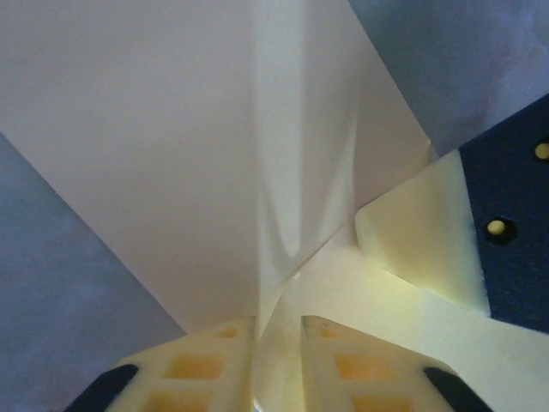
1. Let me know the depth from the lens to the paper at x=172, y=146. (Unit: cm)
8.9
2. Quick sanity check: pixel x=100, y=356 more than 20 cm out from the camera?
Nope.
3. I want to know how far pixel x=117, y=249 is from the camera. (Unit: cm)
8.5
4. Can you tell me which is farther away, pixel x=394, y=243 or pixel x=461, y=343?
pixel x=461, y=343
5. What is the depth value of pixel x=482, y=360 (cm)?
12.2
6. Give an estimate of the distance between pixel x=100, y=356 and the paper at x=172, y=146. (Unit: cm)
5.6
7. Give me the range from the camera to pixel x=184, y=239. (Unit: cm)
9.0
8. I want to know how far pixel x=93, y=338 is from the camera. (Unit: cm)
8.3
